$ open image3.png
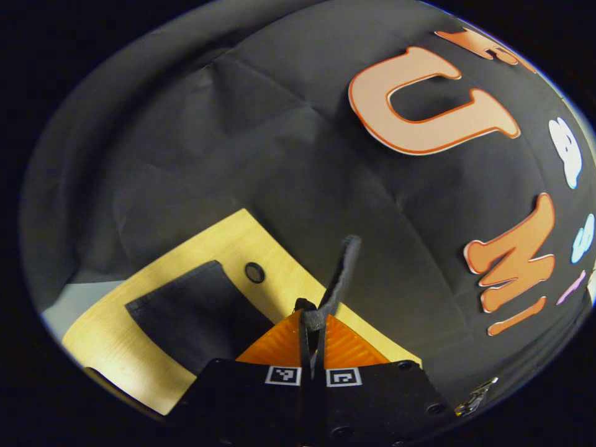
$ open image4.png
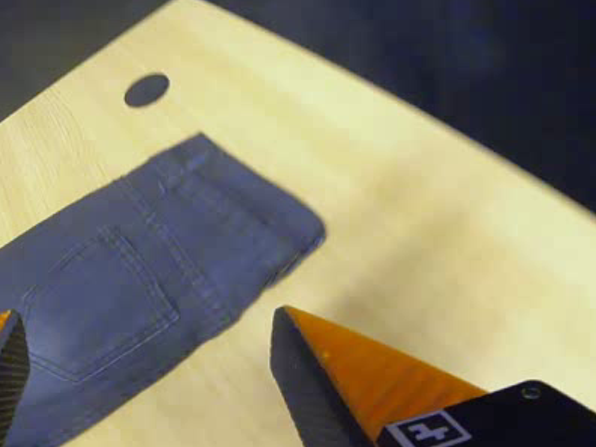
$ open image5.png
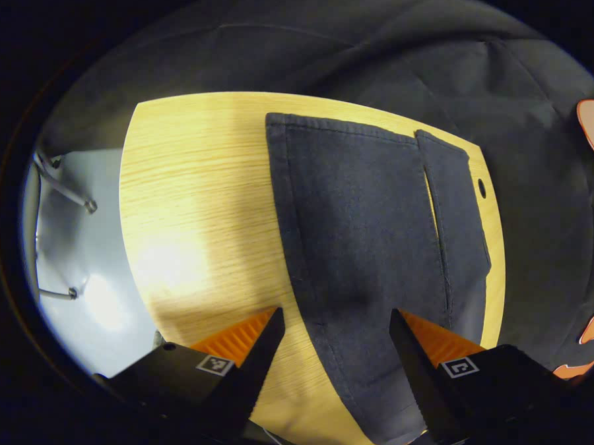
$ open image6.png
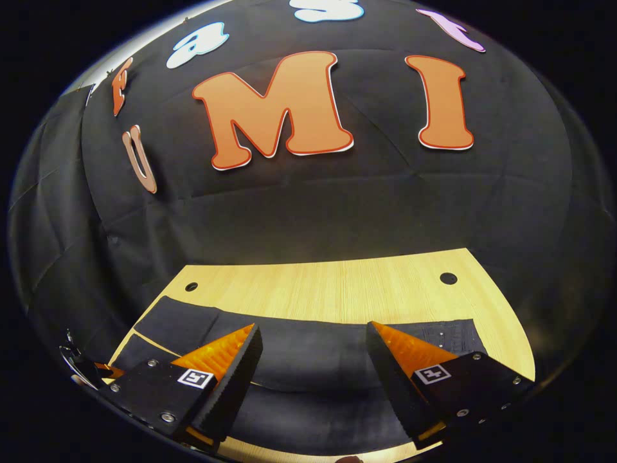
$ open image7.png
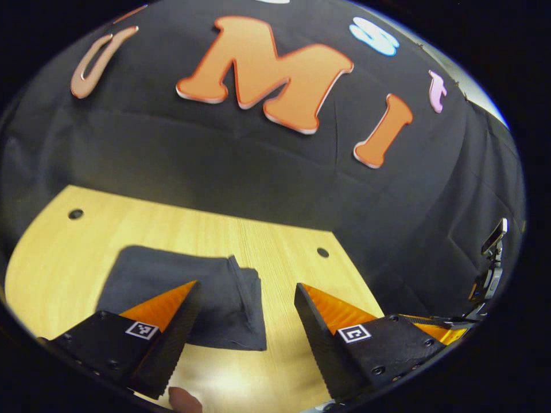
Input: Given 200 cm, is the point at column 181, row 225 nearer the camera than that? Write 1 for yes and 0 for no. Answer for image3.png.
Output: 1
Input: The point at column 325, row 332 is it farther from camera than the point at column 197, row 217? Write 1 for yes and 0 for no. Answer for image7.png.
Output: 0
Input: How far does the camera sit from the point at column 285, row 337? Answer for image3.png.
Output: Looks like 9.4 cm.
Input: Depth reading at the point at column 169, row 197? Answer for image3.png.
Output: The depth is 55.1 cm.
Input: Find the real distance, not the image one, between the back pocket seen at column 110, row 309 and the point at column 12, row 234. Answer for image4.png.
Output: Straight line: 17.0 cm.
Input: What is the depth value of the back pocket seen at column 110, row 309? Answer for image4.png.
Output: Approximately 32.9 cm.
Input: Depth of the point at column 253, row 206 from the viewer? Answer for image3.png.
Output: The point at column 253, row 206 sits about 56.6 cm away.
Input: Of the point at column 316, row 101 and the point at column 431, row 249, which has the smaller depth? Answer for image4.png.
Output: The point at column 431, row 249 is nearer.
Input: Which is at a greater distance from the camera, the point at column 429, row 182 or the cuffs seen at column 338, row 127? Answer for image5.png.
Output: That would be the point at column 429, row 182.
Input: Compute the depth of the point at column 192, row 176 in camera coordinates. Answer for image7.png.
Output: 43.6 cm from the camera.
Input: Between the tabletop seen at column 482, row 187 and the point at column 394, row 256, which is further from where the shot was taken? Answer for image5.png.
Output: My answer is the tabletop seen at column 482, row 187.
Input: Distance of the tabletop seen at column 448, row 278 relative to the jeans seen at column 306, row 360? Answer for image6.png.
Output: Straight line: 47.0 cm.
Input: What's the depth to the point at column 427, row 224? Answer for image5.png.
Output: Roughly 24.7 cm from the viewpoint.
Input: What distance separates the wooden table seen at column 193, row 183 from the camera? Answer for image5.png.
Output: 14.1 cm from the camera.
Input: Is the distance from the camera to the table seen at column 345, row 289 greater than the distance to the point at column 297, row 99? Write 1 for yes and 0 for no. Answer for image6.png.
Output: 1
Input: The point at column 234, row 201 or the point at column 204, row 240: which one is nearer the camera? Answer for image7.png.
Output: The point at column 204, row 240 is in front.
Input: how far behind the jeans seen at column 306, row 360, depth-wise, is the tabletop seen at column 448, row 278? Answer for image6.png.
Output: Estimated 15.0 cm.
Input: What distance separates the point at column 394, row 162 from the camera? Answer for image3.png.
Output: The point at column 394, row 162 sits about 33.2 cm away.
